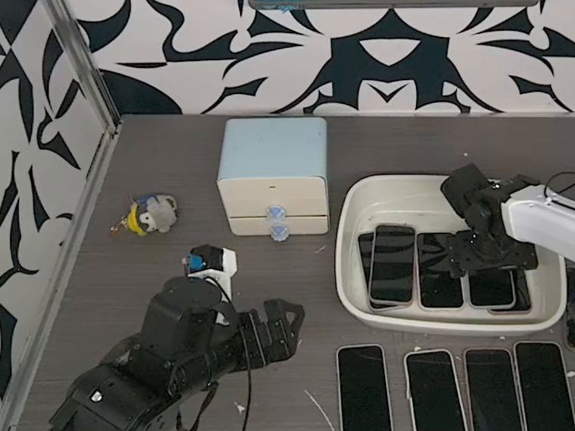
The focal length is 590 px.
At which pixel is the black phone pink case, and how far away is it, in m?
(362, 368), 0.885 m
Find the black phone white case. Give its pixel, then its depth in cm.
(490, 373), 90.4 cm
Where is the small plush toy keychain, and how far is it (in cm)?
(154, 214), 101.7 cm
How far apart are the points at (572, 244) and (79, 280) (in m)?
0.805
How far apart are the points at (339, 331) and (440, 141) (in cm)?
49.0
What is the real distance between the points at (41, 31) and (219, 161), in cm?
42.5
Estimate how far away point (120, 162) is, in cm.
118.7
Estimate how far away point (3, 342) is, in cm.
91.2
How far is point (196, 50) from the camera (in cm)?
114.2
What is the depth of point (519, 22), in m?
1.100
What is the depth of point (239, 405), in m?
0.860
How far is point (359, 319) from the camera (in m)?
0.872
